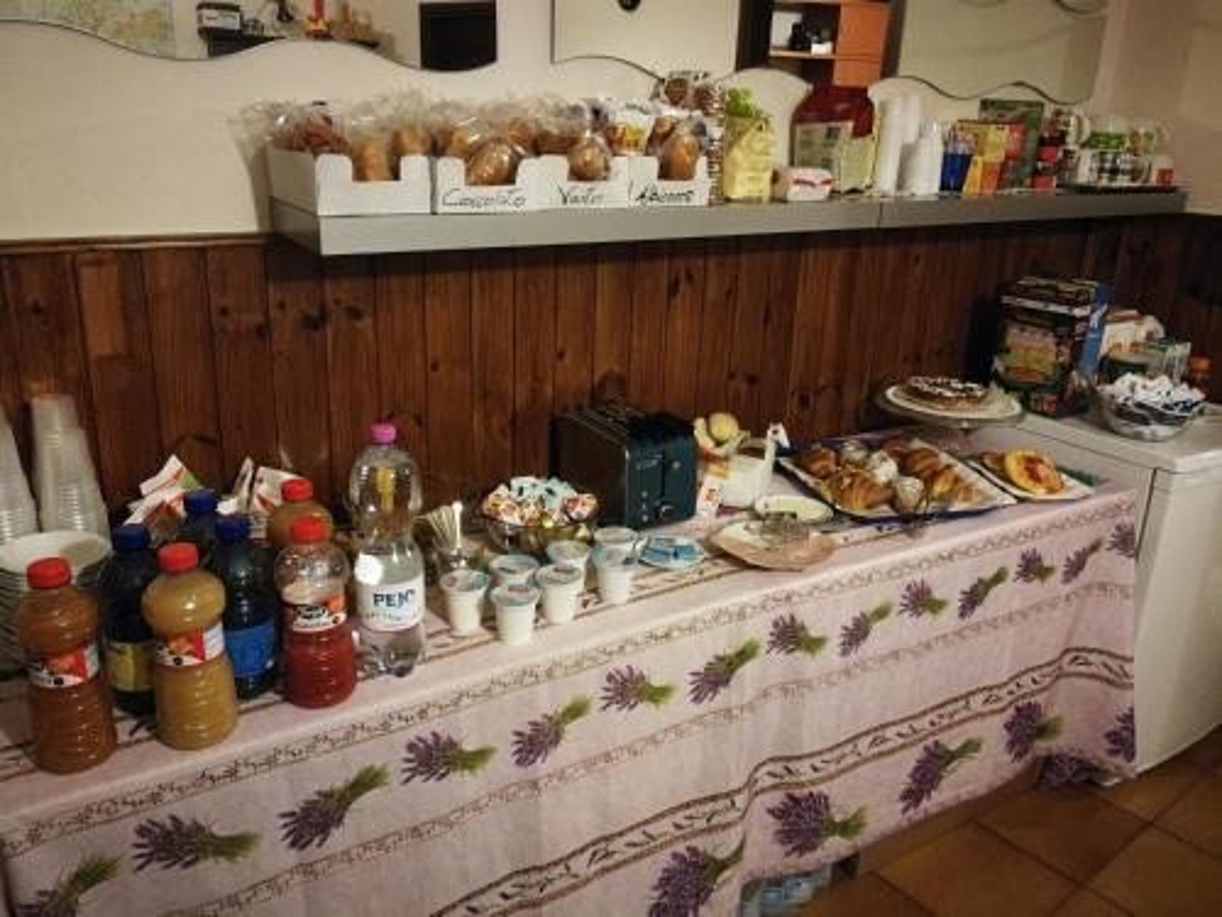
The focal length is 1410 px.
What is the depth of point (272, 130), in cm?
186.0
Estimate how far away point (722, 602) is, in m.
1.954
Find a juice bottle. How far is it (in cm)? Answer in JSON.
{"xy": [64, 671], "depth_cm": 153.9}
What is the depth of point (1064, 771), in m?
2.570
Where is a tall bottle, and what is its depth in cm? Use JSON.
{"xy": [387, 553], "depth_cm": 181.7}
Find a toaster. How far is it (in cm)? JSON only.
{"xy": [629, 463], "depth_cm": 204.0}
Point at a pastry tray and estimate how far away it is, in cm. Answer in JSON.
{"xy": [888, 512], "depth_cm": 223.2}
